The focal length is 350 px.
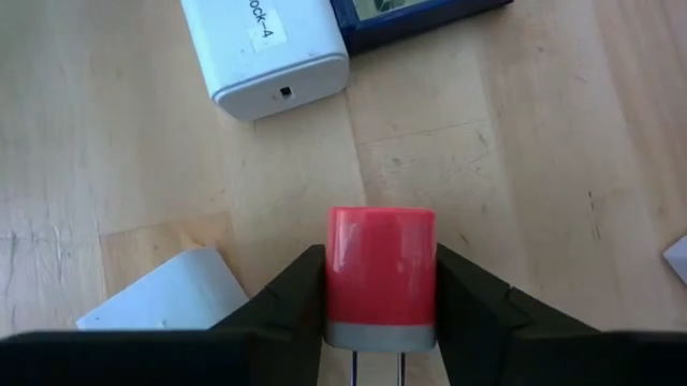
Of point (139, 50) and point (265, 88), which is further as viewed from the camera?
point (139, 50)

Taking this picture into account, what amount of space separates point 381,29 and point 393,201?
51 mm

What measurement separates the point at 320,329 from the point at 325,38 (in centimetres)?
7.1

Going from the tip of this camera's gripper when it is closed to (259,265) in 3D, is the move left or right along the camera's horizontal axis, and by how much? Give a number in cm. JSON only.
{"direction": "left", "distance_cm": 3.7}

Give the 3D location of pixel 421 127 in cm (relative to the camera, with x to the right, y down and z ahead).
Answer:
(2.4, -2.2, 11.1)

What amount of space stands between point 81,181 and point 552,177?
149 millimetres

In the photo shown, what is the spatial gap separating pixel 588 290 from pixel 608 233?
0.02m

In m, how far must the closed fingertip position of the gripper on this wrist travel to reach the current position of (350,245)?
0.03

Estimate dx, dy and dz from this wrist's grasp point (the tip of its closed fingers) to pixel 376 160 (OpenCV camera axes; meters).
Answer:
(-0.001, -0.030, 0.000)

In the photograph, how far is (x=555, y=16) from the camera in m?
0.11

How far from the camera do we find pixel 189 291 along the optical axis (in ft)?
0.28

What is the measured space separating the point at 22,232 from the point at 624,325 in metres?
0.19

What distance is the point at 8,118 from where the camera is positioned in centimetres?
11.0

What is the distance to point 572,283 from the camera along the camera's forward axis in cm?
10.7

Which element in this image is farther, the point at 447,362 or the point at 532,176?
the point at 532,176

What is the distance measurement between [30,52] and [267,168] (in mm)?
86

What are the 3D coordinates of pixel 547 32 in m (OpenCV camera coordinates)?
(0.066, -0.054, 0.114)

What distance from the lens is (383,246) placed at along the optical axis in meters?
0.08

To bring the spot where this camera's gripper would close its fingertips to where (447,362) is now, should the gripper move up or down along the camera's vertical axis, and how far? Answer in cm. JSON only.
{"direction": "down", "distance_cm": 2.3}

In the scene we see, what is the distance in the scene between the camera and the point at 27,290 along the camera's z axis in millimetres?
105

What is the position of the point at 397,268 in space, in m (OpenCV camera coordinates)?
(0.011, 0.016, 0.078)

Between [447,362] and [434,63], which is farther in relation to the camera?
[434,63]

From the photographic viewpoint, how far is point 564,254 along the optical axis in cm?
10.8

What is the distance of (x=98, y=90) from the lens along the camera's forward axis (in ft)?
0.36

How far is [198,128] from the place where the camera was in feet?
0.36
